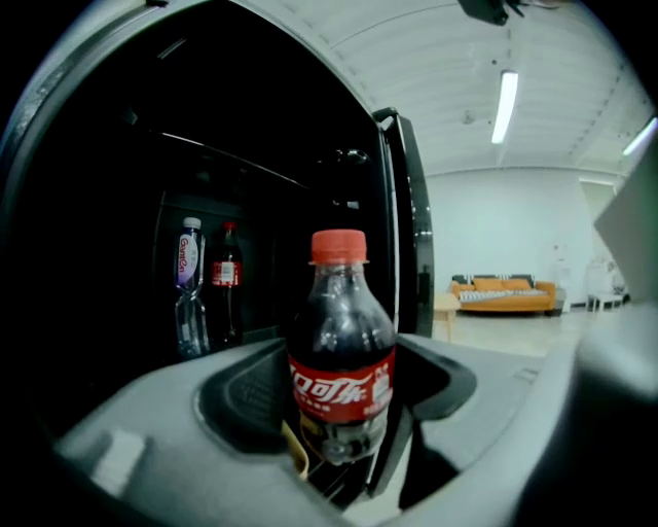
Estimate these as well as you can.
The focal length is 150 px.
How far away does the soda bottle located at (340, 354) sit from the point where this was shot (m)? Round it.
0.06 m
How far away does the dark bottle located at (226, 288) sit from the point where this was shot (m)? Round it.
0.25 m
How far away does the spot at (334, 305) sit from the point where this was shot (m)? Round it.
0.07 m
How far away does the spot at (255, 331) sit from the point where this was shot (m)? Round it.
0.34 m
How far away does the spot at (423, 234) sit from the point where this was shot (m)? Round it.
0.21 m
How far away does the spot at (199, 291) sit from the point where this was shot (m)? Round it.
0.21 m
